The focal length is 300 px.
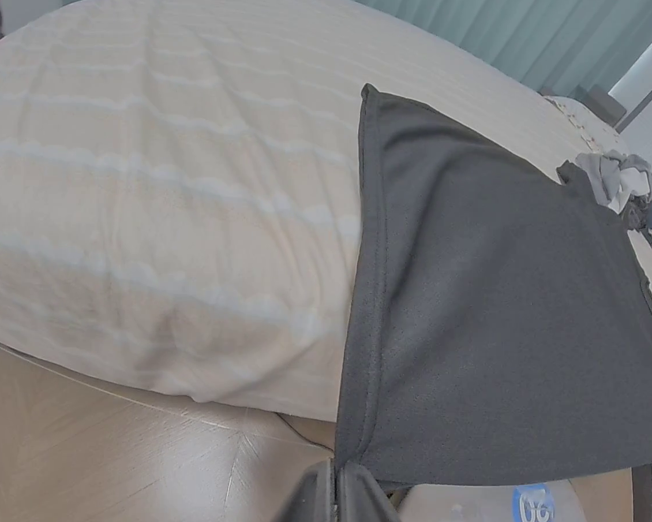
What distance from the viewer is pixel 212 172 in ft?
0.70

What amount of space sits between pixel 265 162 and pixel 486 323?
0.21 metres

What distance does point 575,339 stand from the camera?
217 millimetres

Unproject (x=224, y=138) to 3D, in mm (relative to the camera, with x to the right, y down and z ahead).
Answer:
(-84, -104, 242)

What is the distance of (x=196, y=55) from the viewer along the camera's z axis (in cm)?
33.0

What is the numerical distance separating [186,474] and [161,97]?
1.811 ft

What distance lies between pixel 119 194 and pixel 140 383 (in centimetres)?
21.9

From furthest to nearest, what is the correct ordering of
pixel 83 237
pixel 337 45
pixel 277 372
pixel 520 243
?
pixel 337 45 > pixel 520 243 > pixel 277 372 > pixel 83 237

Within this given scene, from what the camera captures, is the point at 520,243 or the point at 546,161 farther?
the point at 546,161

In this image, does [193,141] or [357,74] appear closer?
[193,141]

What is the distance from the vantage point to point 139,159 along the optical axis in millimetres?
201

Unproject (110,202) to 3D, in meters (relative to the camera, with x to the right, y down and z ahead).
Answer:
(-0.144, -0.044, 0.179)

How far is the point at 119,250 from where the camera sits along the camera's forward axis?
17.3 centimetres

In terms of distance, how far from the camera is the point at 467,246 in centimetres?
22.6

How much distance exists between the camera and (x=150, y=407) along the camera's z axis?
46.0 cm

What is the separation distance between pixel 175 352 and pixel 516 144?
648 millimetres

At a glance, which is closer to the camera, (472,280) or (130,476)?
(472,280)

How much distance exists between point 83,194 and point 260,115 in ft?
0.56

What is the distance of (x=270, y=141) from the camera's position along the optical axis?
0.840ft

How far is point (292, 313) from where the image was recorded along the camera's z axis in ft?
0.62

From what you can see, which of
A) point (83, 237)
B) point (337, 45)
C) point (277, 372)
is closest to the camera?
point (83, 237)

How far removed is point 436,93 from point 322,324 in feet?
1.71

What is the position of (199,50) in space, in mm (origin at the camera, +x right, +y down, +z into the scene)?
(-161, -279, 341)
